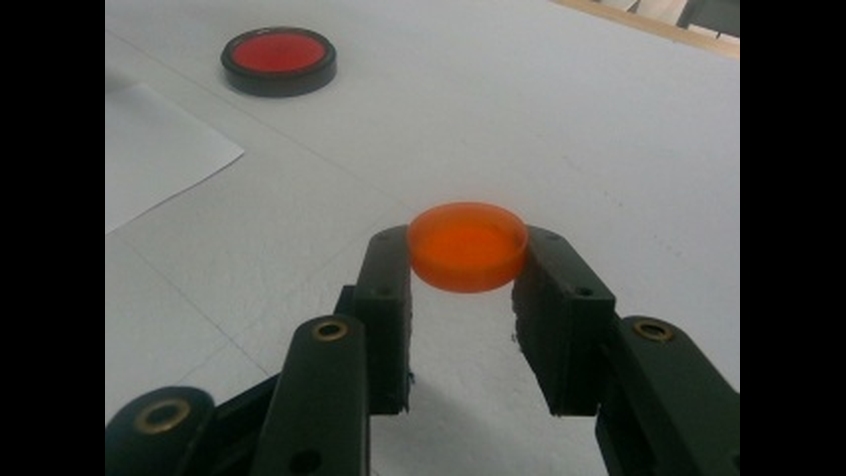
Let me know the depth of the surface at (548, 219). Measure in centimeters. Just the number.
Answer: 19.9
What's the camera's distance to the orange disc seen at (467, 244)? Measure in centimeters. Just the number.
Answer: 8.8
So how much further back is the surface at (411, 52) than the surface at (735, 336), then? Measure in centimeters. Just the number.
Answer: 14.2
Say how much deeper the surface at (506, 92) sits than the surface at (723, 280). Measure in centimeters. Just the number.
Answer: 9.6
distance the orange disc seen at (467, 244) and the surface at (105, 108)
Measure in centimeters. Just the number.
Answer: 24.5
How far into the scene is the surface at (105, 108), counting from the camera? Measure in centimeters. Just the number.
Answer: 23.5
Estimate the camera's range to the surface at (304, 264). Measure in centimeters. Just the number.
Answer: 17.2
